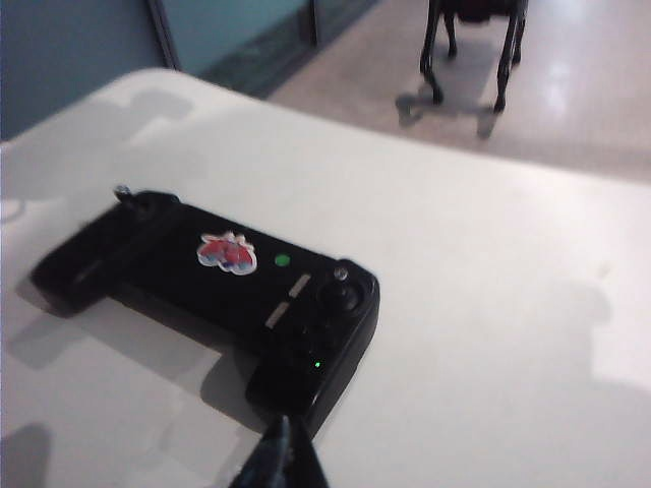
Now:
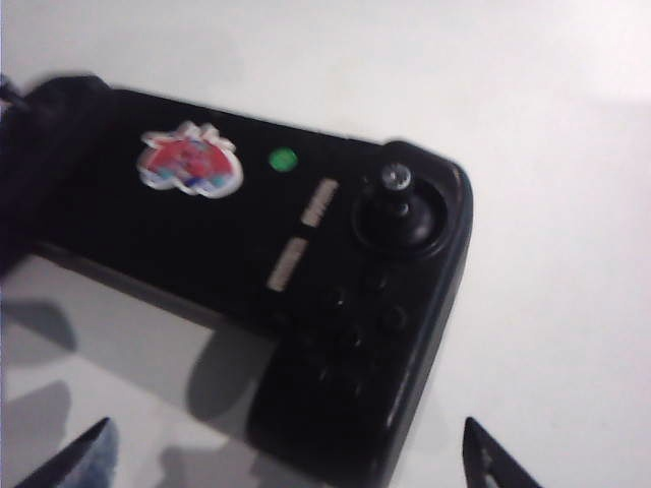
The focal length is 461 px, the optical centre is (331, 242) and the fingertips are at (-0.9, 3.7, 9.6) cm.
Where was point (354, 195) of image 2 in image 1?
[318, 283]
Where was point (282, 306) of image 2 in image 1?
[272, 334]
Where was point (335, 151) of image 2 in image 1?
[311, 260]
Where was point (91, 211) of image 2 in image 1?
[164, 272]
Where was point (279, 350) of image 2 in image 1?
[267, 354]
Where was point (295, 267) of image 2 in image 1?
[281, 317]
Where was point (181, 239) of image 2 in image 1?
[217, 294]
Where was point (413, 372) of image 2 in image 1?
[335, 370]
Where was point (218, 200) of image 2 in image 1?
[241, 276]
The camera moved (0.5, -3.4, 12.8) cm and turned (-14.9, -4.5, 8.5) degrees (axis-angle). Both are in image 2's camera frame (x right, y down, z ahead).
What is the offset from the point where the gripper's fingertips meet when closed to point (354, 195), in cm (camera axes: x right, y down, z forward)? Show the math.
Match in image 1: (318, 283)
Lens distortion: small
Corrected for the turn = (318, 283) rotated by (14.9, 4.5, -8.5) degrees = (352, 161)
Shift in y = 161 - 195 = -34 px
Pixels from centre = 161 - 242 = -81 px
Depth = (focal length * move down - pixels from centre * move ahead) / shift = (461 * (-3.4) - (-81) * 12.8) / (-34) = (-1567.4 - (-1036.8)) / (-34) = -530.6 / (-34) = 15.6 cm
Right of the camera = (x - centre x) * depth / focal length = (354 - 331) * 15.6 / 461 = 0.8 cm
Down from the camera = (y - centre y) * depth / focal length = (195 - 242) * 15.6 / 461 = -1.6 cm
Offset = (right, down, depth) - fingertips = (0.8, -1.6, 15.6) - (-0.9, 3.7, 9.6) = (1.7, -5.3, 6.0) cm
Would the fingertips close on that exact spot? no
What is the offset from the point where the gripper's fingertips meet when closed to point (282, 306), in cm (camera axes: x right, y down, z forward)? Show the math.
Match in image 1: (272, 334)
Lens distortion: small
Corrected for the turn = (272, 334) rotated by (14.9, 4.5, -8.5) degrees = (314, 218)
Shift in y = 218 - 306 = -88 px
Pixels from centre = 218 - 242 = -24 px
Depth = (focal length * move down - pixels from centre * move ahead) / shift = (461 * (-3.4) - (-24) * 12.8) / (-88) = (-1567.4 - (-307.2)) / (-88) = -1260.2 / (-88) = 14.3 cm
Right of the camera = (x - centre x) * depth / focal length = (282 - 331) * 14.3 / 461 = -1.5 cm
Down from the camera = (y - centre y) * depth / focal length = (306 - 242) * 14.3 / 461 = 2.0 cm
Offset = (right, down, depth) - fingertips = (-1.5, 2.0, 14.3) - (-0.9, 3.7, 9.6) = (-0.6, -1.7, 4.7) cm
Would the fingertips close on that exact spot? no
